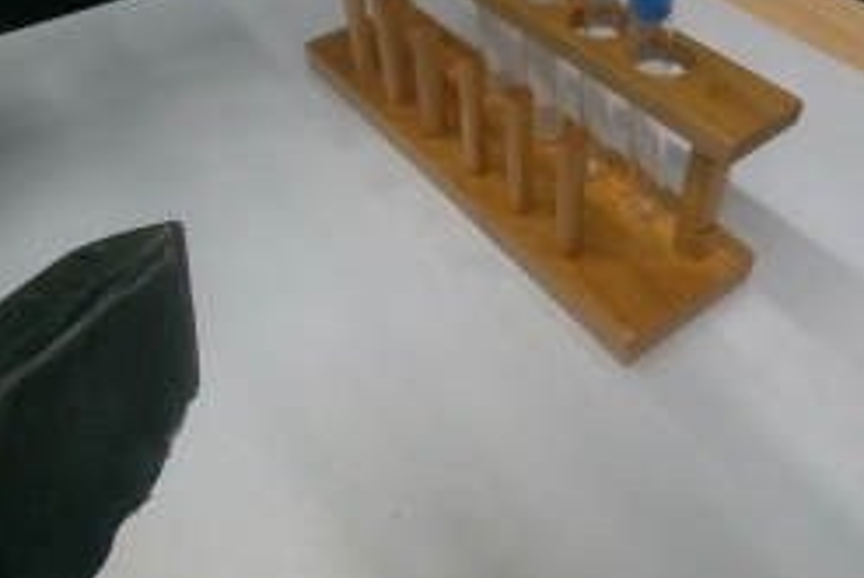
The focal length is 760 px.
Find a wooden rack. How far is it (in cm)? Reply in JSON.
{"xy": [631, 271], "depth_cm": 28.3}
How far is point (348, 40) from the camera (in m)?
0.40
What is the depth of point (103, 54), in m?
0.42
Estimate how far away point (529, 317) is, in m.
0.29
